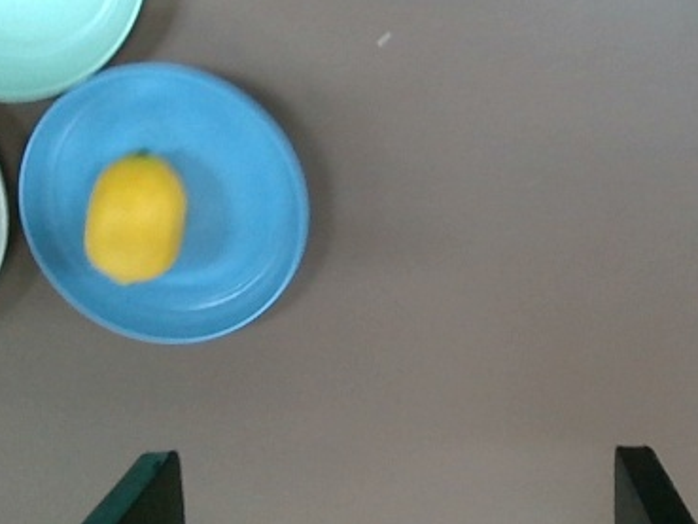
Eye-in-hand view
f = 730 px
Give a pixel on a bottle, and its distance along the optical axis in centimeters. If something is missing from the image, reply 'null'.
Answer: null
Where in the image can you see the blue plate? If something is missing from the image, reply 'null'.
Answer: 244,144
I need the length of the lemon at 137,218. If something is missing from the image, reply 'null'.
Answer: 8.8 cm
